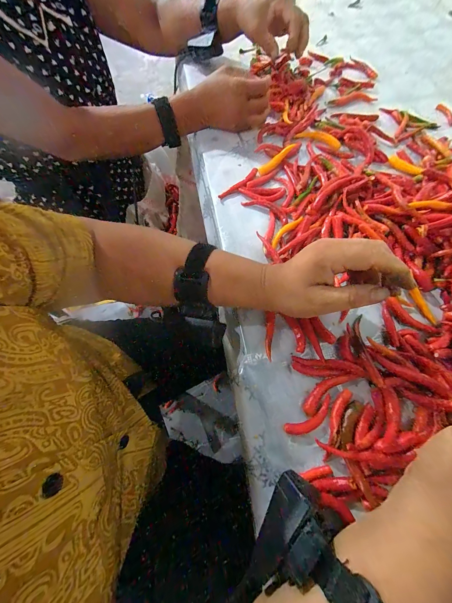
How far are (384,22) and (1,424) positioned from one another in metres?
1.024

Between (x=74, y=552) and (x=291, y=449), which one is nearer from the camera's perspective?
(x=74, y=552)

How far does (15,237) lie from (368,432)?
1.147 feet

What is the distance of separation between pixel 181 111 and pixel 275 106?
0.163 meters

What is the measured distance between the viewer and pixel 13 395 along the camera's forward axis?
16.2 cm

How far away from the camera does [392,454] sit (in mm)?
225

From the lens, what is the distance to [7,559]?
140 millimetres

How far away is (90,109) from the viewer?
1.189 feet

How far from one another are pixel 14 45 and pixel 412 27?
830 millimetres

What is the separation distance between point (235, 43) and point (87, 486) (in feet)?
2.447

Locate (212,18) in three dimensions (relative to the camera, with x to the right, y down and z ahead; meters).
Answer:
(-0.024, -0.499, 0.437)

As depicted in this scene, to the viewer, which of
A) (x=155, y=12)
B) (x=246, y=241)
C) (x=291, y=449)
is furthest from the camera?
(x=155, y=12)

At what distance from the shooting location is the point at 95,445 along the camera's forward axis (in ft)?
0.681

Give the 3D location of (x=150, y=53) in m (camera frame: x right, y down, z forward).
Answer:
(-0.163, -0.536, 0.534)

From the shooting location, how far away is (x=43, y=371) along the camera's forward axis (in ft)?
0.610

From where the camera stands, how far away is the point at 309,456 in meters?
0.238

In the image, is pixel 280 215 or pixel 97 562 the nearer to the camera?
pixel 97 562

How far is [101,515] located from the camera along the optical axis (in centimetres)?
19.2

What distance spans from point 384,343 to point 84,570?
1.048ft

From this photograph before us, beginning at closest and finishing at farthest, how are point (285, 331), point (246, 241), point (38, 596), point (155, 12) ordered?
point (38, 596) < point (285, 331) < point (246, 241) < point (155, 12)

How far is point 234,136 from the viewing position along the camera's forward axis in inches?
15.82

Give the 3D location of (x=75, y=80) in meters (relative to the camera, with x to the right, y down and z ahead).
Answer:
(-0.254, -0.371, 0.416)

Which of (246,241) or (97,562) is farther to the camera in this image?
(246,241)
